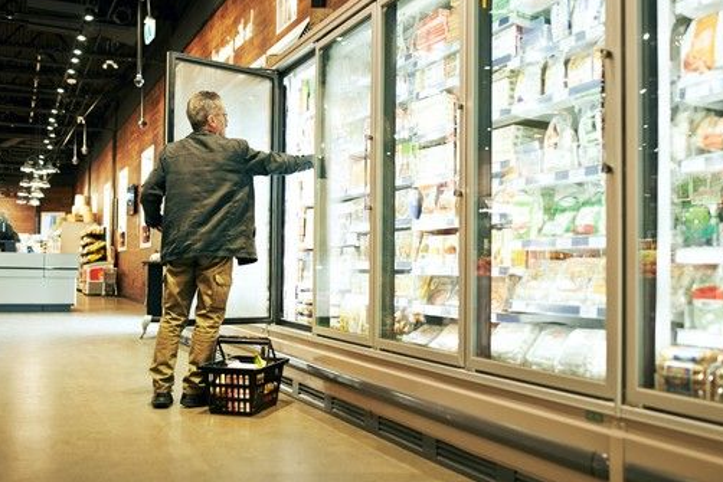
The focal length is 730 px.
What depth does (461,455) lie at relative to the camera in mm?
2956

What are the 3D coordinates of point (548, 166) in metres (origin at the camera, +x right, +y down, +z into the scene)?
(0.80, -0.32, 3.11)

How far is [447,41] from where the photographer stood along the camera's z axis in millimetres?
3617

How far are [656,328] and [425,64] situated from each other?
2019 millimetres

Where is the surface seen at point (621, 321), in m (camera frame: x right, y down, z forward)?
(0.80, 0.25, 2.23)

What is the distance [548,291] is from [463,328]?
39 cm

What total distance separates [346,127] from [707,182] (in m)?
2.60

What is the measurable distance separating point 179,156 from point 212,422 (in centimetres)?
154

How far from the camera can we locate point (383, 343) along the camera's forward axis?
357 cm

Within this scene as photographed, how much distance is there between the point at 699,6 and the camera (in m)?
2.35

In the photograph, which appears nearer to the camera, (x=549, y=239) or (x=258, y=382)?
(x=549, y=239)

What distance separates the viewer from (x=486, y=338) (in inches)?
117

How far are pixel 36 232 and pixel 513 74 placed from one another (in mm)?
38513

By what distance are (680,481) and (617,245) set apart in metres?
0.70

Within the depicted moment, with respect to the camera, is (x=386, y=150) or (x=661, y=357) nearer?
(x=661, y=357)

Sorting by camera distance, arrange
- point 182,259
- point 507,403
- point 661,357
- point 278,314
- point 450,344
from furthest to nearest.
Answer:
point 278,314, point 182,259, point 450,344, point 507,403, point 661,357

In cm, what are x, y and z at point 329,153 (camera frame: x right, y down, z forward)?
(-20, -54, 448)

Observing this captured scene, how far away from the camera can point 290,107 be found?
18.0 feet

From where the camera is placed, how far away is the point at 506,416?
2.64 meters

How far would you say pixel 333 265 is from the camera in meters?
4.57

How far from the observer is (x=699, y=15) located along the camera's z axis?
239 cm

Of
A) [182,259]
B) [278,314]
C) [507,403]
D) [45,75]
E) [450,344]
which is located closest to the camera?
[507,403]
